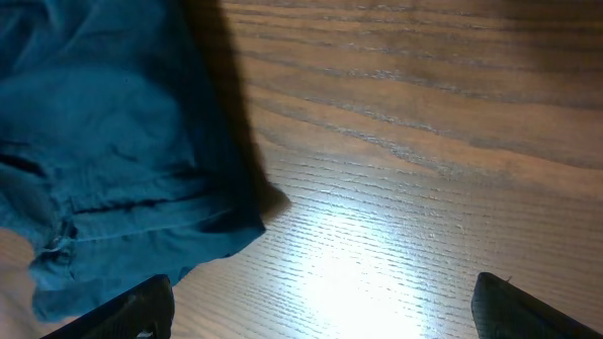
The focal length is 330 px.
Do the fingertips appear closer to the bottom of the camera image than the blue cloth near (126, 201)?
Yes.
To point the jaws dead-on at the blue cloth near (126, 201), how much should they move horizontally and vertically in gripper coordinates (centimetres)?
Go 12.6 centimetres left and 2.9 centimetres down.
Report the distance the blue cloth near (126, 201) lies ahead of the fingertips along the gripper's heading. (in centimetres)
It's 11.4 centimetres.
